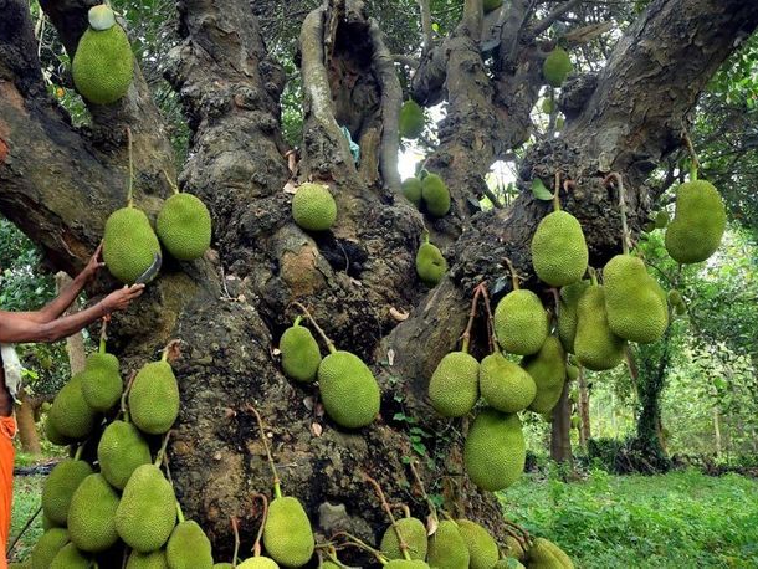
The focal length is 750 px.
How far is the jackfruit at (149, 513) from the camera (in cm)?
187.2
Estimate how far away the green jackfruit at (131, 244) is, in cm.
213.9
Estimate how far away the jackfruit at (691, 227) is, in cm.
199.6
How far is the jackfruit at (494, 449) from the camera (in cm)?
214.8
